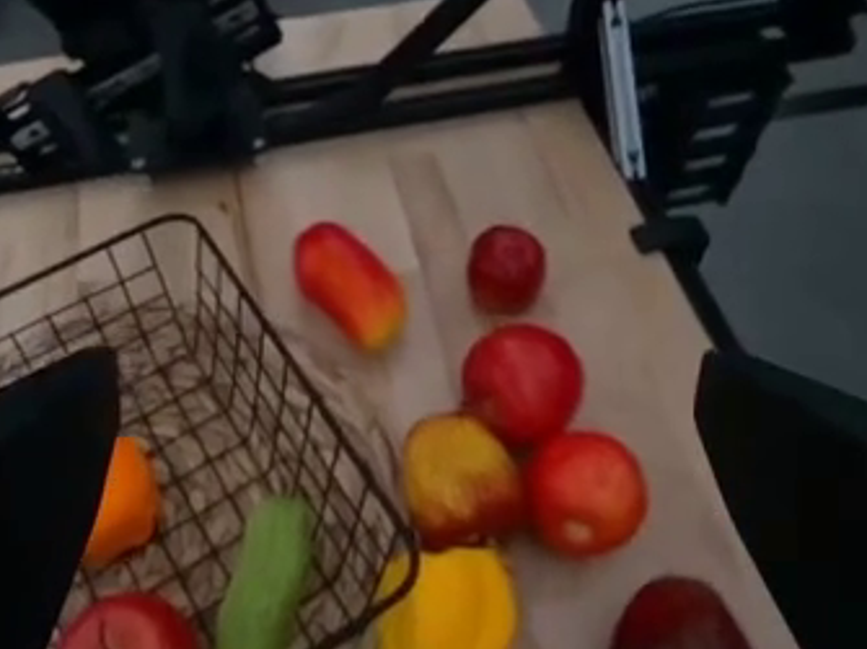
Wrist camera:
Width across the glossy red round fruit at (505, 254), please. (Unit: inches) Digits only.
2.2
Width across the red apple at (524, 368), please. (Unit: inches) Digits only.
3.1
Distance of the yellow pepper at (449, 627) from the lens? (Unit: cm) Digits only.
44.7
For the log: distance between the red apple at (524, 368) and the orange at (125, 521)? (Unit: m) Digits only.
0.265
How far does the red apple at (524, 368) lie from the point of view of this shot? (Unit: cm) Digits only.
54.3
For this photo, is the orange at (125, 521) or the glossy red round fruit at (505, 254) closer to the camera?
orange
